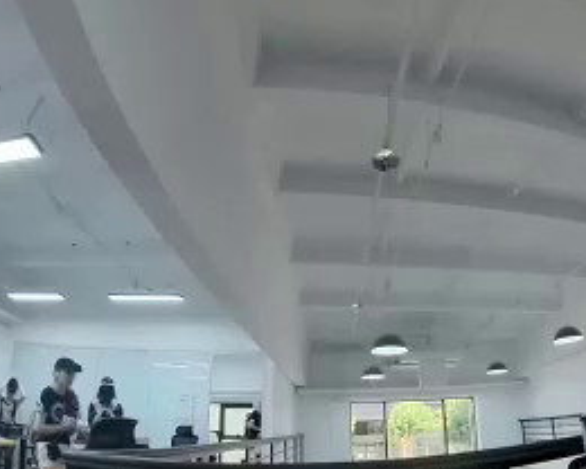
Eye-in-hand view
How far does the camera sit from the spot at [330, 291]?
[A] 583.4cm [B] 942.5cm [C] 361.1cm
[A] 583.4cm
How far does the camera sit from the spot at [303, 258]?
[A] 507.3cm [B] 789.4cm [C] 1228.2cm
[A] 507.3cm
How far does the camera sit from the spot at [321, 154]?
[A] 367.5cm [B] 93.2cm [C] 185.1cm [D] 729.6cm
[A] 367.5cm
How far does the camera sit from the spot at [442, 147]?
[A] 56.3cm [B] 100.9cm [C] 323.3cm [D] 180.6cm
[C] 323.3cm
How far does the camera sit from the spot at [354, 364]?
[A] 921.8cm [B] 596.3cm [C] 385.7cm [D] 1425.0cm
[B] 596.3cm
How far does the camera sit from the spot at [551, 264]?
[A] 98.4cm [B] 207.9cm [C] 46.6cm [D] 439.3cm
[D] 439.3cm
